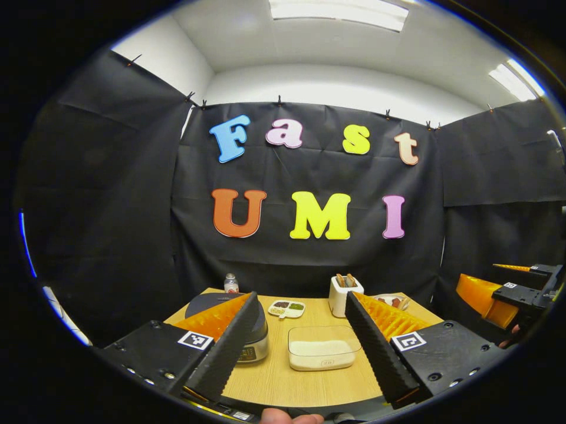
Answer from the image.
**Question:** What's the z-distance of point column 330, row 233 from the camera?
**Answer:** 1.018 m.

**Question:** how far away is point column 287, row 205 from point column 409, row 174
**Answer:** I'd say 0.798 m.

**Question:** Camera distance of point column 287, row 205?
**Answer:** Roughly 1.049 m from the viewpoint.

